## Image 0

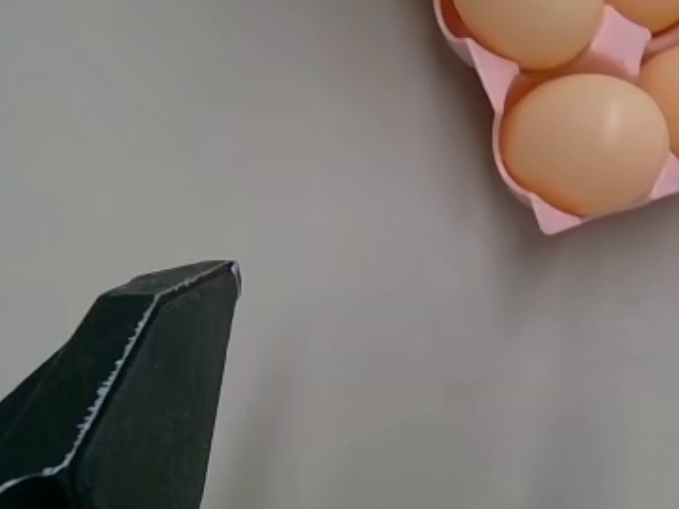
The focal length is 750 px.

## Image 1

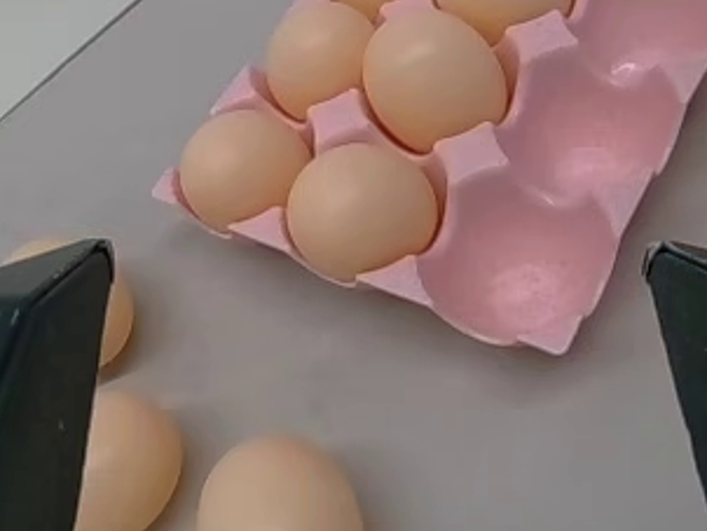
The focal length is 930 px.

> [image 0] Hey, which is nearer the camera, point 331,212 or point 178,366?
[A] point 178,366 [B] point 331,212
A
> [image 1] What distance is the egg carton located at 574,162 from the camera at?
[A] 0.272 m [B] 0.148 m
A
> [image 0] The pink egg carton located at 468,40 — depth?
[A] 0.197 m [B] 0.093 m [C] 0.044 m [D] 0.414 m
A
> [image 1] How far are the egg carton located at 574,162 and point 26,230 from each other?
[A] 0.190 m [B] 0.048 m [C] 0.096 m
A
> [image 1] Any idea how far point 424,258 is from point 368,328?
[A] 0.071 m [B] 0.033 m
B
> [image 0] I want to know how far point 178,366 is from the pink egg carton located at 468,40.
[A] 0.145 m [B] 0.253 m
A
